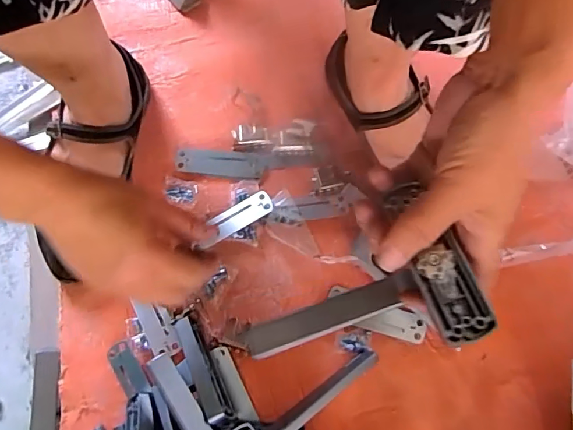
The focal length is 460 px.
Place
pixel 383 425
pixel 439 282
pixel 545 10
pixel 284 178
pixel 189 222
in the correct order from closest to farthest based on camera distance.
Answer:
pixel 545 10, pixel 439 282, pixel 189 222, pixel 383 425, pixel 284 178

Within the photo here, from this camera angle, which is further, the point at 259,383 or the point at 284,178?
the point at 284,178

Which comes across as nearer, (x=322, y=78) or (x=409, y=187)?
(x=409, y=187)

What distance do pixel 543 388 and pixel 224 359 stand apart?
29.5cm

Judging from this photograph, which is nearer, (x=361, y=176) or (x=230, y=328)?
(x=230, y=328)

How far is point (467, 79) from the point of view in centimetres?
25.2

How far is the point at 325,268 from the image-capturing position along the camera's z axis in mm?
466

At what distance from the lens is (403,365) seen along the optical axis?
44.5 cm

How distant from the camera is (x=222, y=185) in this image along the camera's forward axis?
0.501 metres

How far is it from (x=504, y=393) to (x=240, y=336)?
253mm

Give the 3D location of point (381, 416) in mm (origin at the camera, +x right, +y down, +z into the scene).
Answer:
(89, 188, 429)

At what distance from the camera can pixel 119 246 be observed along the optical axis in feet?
0.997

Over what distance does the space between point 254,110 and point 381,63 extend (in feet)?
0.577

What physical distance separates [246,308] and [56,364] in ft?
0.629

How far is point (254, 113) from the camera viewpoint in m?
0.521

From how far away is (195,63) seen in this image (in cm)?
55.5

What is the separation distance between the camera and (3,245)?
1.653 ft

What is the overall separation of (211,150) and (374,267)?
0.721 ft

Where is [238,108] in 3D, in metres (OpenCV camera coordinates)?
(-0.055, -0.121, 0.527)

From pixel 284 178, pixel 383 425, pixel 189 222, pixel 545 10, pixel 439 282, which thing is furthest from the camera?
pixel 284 178

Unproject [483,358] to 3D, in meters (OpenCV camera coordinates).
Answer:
(0.186, 0.136, 0.437)

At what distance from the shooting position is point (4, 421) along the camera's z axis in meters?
0.443

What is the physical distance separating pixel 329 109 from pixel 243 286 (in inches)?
8.80
